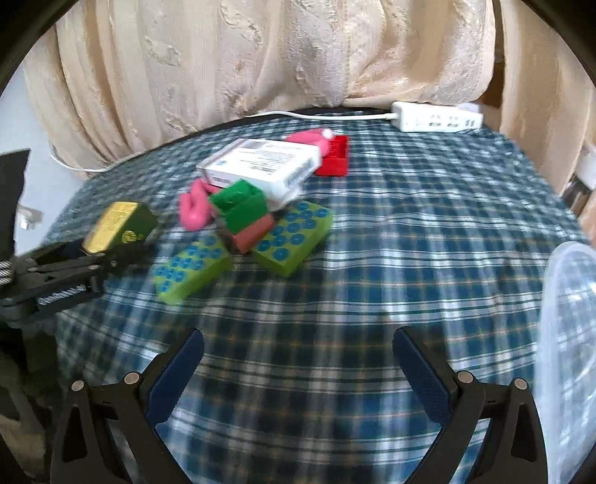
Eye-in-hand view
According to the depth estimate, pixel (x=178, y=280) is 6 inches from the camera.
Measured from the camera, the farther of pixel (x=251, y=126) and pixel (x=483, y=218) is pixel (x=251, y=126).
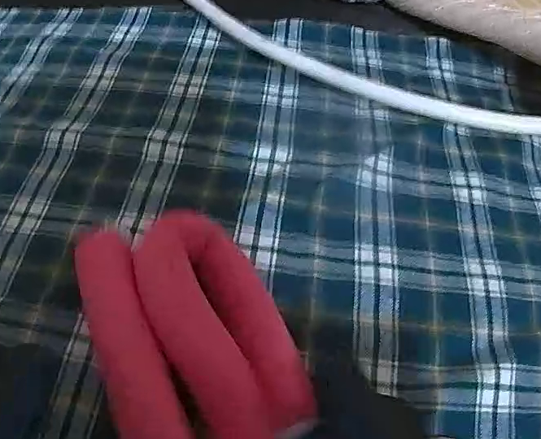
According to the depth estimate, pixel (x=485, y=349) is 5 inches from the camera.
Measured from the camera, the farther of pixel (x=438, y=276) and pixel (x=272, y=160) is pixel (x=272, y=160).
